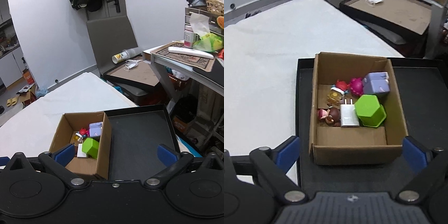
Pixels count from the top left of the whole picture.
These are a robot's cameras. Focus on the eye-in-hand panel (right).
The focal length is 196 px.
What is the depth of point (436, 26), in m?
0.568
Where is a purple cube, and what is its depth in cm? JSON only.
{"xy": [376, 83], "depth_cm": 38.0}
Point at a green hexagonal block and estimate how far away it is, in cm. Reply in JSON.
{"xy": [369, 110], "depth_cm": 36.4}
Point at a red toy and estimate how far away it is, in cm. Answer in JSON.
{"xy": [339, 84], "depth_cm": 42.9}
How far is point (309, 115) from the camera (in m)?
0.408
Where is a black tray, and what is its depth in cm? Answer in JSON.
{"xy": [427, 106], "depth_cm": 47.4}
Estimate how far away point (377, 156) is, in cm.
31.9
